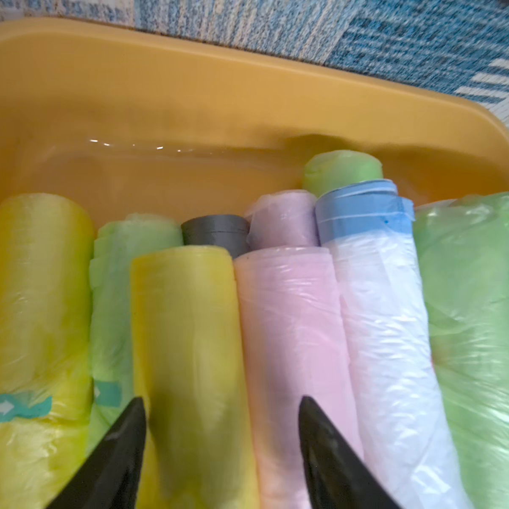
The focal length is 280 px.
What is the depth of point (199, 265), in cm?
10.2
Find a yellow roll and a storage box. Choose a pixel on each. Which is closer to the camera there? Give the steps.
Yellow roll: at (191, 343), depth ~ 9.5 cm
Storage box: at (6, 88), depth ~ 13.1 cm
Depths: 9.5 < 13.1
Closer to the camera: yellow roll
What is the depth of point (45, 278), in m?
0.13
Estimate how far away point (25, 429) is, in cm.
11.2
